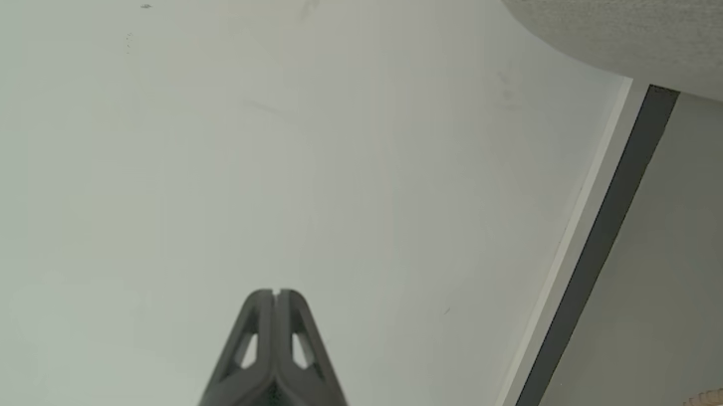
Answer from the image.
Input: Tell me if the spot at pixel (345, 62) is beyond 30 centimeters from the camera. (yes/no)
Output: yes
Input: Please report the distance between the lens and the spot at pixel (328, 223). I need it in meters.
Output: Looks like 0.592 meters.
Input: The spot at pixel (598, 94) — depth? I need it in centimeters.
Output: Its depth is about 61.3 centimeters.
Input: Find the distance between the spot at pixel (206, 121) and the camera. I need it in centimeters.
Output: Approximately 52.0 centimeters.
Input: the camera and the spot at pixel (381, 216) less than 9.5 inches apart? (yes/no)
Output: no
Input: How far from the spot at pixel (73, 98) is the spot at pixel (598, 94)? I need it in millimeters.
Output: Straight line: 577 millimeters.
